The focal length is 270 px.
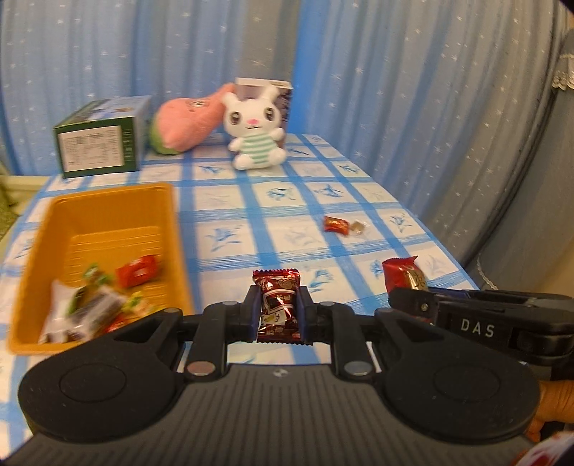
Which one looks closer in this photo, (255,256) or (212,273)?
(212,273)

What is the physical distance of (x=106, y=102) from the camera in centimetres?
56.8

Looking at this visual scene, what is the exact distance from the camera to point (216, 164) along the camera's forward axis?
1.957ft

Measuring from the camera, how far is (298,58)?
2.416ft

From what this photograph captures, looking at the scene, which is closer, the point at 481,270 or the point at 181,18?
the point at 181,18

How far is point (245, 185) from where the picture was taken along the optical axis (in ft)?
1.768

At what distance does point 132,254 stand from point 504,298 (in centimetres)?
43.9

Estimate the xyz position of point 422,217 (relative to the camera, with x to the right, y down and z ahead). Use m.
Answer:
(0.686, -0.046, 1.162)

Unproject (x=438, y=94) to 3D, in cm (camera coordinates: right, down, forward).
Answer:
(60.1, -50.1, 79.2)

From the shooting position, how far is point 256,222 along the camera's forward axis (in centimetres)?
45.6

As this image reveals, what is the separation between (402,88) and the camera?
0.742 metres

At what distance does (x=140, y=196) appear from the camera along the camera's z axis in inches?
14.83

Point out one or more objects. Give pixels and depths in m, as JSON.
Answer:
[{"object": "orange tray", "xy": [172, 229], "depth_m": 0.315}, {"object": "white rabbit plush", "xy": [257, 130], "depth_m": 0.551}, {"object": "brown box", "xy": [283, 96], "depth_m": 0.587}, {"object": "dark red candy", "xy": [278, 303], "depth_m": 0.147}, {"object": "small brown candy", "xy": [357, 226], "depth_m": 0.475}, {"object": "green box", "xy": [100, 138], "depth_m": 0.456}]

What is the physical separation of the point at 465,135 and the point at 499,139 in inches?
8.17

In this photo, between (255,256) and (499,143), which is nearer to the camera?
(255,256)

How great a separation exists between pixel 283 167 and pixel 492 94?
0.998 m

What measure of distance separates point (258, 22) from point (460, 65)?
2.512 ft

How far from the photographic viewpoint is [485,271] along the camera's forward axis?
1.038 meters
